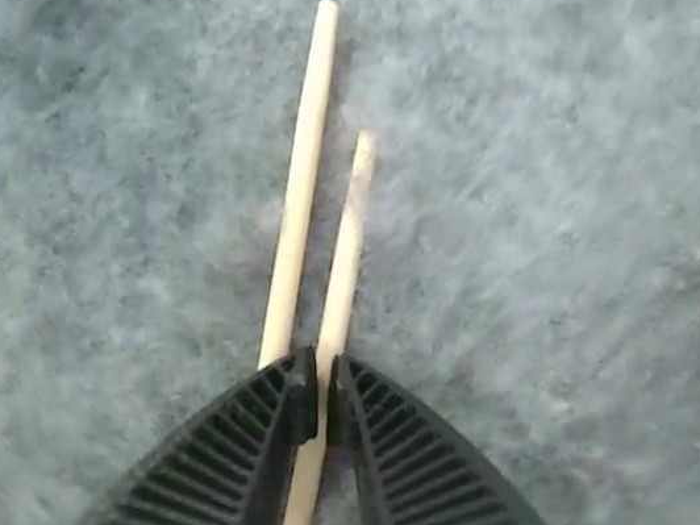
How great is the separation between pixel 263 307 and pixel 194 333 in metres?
0.02

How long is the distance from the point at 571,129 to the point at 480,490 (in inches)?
3.26

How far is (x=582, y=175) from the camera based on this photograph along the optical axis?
130 millimetres

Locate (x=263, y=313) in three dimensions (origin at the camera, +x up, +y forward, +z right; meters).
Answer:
(-0.011, 0.130, -0.019)

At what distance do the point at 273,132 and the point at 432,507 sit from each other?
89 millimetres

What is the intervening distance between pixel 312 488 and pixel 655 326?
79 millimetres

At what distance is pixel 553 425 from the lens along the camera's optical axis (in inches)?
4.77

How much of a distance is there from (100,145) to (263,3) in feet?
0.17

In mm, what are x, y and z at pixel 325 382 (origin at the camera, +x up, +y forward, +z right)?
(-26, 127, -5)

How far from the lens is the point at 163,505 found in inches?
3.40

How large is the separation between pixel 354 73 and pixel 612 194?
0.06m

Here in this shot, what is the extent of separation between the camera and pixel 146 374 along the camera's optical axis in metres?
0.13

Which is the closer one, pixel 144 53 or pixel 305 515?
pixel 305 515

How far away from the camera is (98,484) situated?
4.94 inches

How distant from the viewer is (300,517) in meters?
0.12

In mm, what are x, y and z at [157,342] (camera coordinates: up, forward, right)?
(-18, 131, -42)

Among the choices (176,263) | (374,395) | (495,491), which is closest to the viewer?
(495,491)

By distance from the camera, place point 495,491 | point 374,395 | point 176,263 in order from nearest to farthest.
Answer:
point 495,491 < point 374,395 < point 176,263

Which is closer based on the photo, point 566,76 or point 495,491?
point 495,491

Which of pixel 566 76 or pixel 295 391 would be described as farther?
pixel 566 76

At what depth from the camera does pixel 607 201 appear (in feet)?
0.42

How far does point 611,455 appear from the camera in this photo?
119 millimetres

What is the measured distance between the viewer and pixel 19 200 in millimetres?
139
